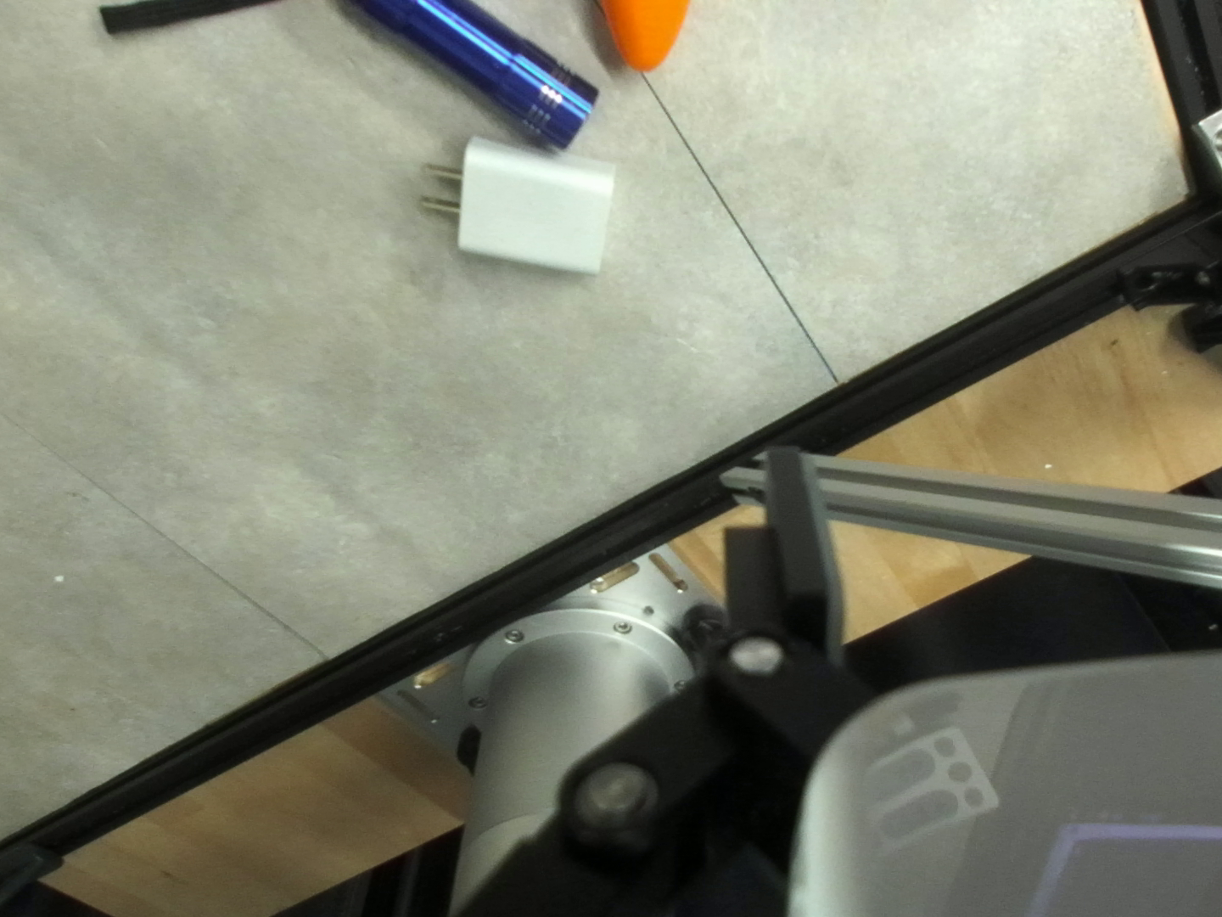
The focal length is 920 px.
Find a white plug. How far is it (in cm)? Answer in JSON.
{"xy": [535, 195], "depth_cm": 32.2}
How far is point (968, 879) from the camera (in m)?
0.067
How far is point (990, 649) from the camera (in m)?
0.559
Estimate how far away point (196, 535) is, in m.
0.426
